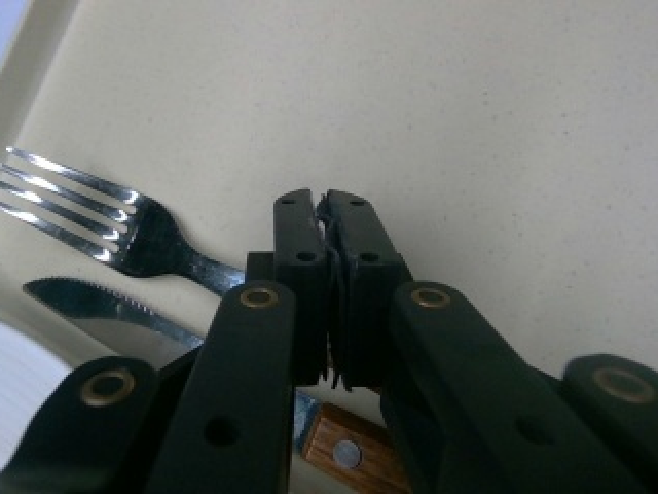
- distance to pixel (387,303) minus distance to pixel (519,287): -22 mm.
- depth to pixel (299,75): 127 mm.
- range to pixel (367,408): 104 mm.
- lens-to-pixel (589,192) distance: 102 mm.
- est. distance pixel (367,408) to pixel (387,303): 36 mm.
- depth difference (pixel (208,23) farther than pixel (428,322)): 69 mm.
